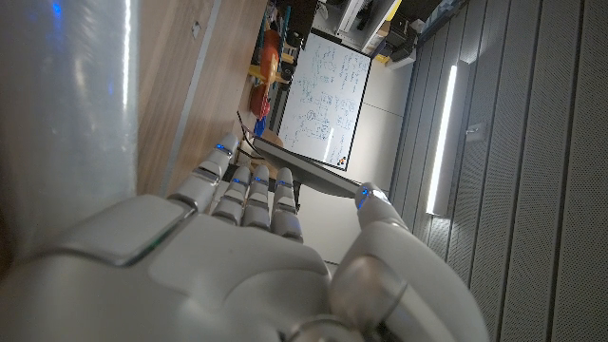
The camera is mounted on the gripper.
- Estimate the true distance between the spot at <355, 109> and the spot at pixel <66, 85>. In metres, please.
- Approx. 2.37 metres
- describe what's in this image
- A pale robotic hand with small blue lights reaches out in an indoor workspace seen at a tilt, with a thin flat object by its fingers, a wooden surface, a whiteboard covered in writing, and a grey panelled area with a long bright light.
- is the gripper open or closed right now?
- The hand looks open, with the fingers extended and the thumb held apart from them.
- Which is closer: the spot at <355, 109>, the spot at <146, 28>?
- The spot at <146, 28>
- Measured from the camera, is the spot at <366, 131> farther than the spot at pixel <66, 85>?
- Yes
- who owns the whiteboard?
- I can't tell who owns the whiteboard from the photo.
